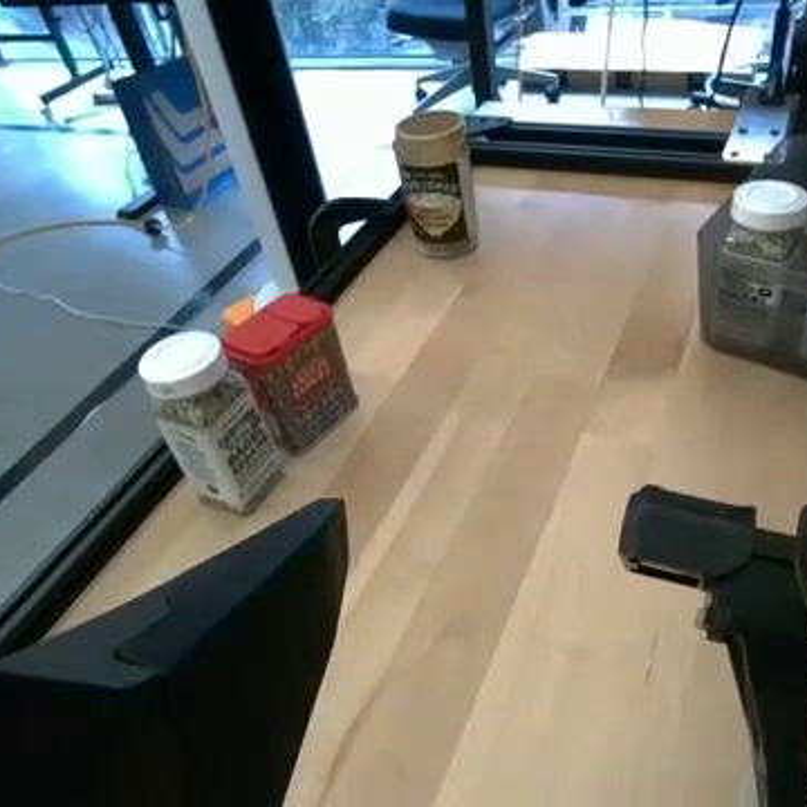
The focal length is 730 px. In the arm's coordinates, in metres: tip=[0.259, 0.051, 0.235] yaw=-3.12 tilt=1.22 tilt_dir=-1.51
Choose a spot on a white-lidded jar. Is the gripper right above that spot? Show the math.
White-lidded jar: at (205, 411)
Where the gripper would land: below the image
Gap right in the image ≈ -0.182 m
Gap up in the image ≈ 0.231 m
Image right, in the arm's axes = (cos(yaw), sin(yaw)) = (cos(-3.12), sin(-3.12)) = (-1.000, -0.022)
Image up, in the arm's axes = (-sin(yaw), cos(yaw)) = (0.022, -1.000)
Move = gap right × image right + gap up × image up = -0.182 × (-1.000, -0.022) + 0.231 × (0.022, -1.000) = (0.187, -0.227) m
Goal = tip + move = (0.259, 0.051) + (0.187, -0.227) = (0.446, -0.176) m
Length of the move = √(0.187² + (-0.227)²) = 0.294 m
Lined up (within 0.02 m)? 0.294 ≥ 0.02, so no
